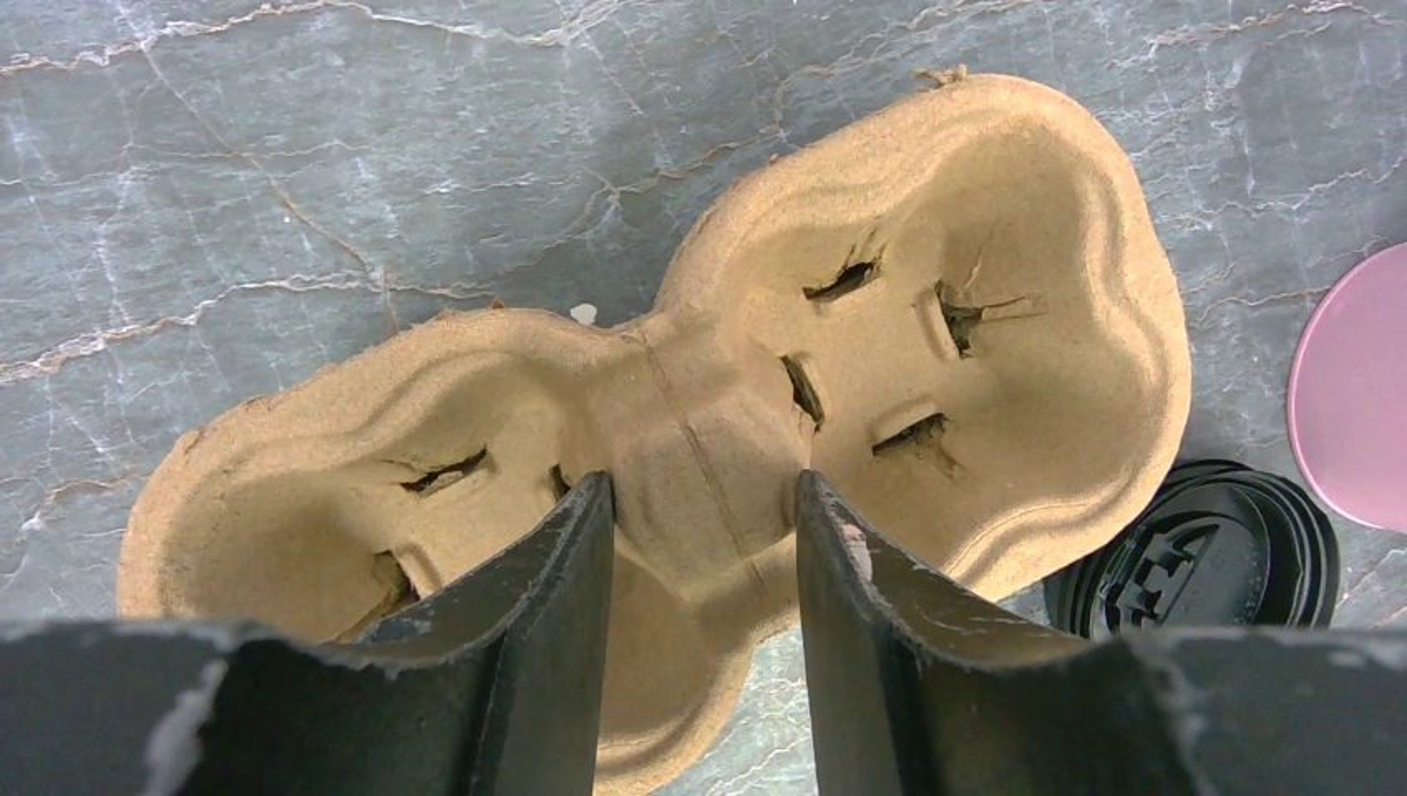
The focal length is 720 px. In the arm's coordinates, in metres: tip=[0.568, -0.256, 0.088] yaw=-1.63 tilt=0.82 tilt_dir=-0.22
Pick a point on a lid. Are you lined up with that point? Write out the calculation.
Lid: pixel (1351, 357)
Spot straight below the gripper: (705, 489)
Error right in the picture ~ 0.239 m
Error up in the picture ~ 0.024 m
Picture right, in the arm's axes = (cos(yaw), sin(yaw)) = (cos(-1.63), sin(-1.63)) = (-0.059, -0.998)
Picture up, in the arm's axes = (-sin(yaw), cos(yaw)) = (0.998, -0.059)
Move = error right * picture right + error up * picture up = 0.239 * (-0.059, -0.998) + 0.024 * (0.998, -0.059) = (0.010, -0.240) m
New position = tip + move = (0.568, -0.256) + (0.010, -0.240) = (0.578, -0.496) m
Distance to move = sqrt(0.010**2 + (-0.240)**2) = 0.240 m
Lined up (within 0.02 m)? 0.240 >= 0.02, so no
